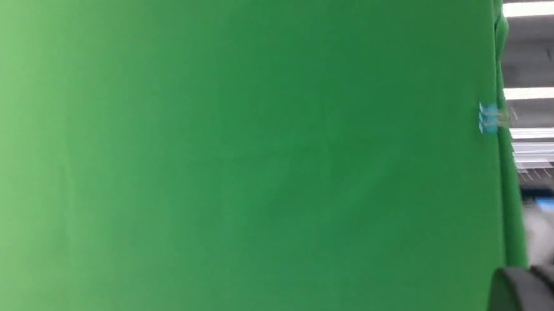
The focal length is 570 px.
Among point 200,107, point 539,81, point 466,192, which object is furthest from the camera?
point 539,81

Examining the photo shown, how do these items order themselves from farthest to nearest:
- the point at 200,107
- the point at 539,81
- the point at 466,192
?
the point at 539,81 → the point at 200,107 → the point at 466,192

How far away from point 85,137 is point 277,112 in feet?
0.808

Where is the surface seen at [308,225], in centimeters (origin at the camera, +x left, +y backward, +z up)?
(-3.8, -68.9, -8.5)

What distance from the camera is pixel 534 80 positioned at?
4.135 metres

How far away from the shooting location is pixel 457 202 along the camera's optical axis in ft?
2.192

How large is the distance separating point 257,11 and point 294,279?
1.102 feet

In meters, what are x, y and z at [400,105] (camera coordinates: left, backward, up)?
(-0.151, -0.689, 0.061)

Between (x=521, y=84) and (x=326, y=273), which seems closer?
(x=326, y=273)

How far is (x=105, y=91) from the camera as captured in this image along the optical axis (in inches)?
29.40

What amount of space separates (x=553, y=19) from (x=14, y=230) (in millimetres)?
3751

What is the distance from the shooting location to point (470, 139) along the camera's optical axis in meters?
0.675

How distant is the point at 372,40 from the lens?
0.700 m

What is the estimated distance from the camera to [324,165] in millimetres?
696

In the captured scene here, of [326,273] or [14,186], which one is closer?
[326,273]

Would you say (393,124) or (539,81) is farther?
(539,81)

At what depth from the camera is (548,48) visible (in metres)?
4.114

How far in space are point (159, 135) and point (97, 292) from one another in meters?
0.209

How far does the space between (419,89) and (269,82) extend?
0.608ft

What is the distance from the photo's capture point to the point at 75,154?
74.8cm

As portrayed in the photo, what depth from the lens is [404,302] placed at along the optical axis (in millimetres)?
662

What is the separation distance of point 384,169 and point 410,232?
8.2 centimetres

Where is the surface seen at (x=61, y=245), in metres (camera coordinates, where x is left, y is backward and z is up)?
(0.269, -0.742, -0.113)
